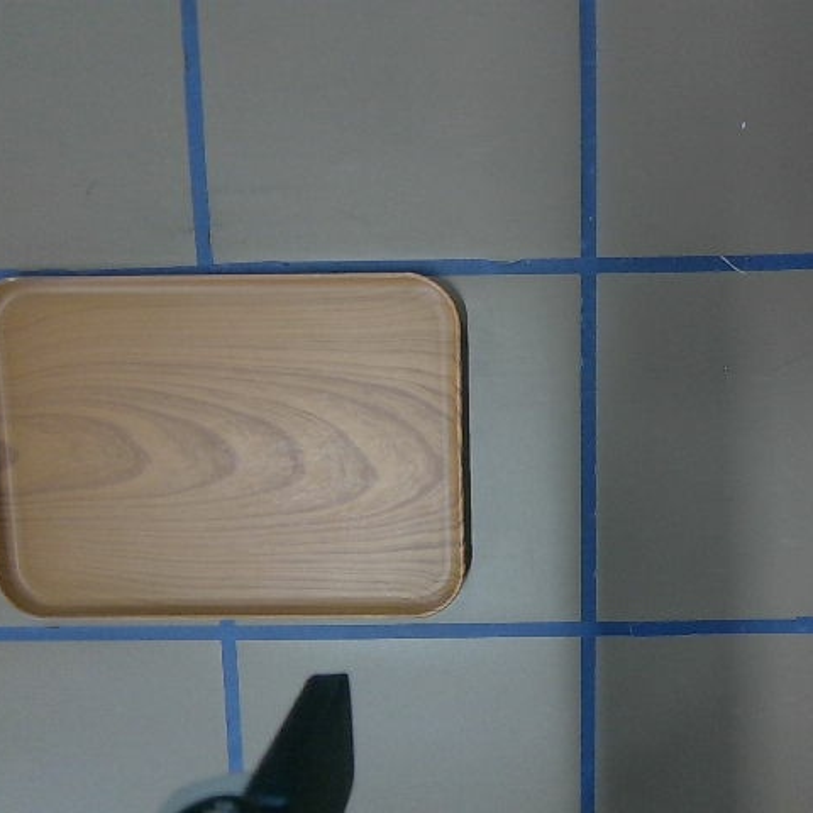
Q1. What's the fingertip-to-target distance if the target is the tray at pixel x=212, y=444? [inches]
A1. 16.3 inches

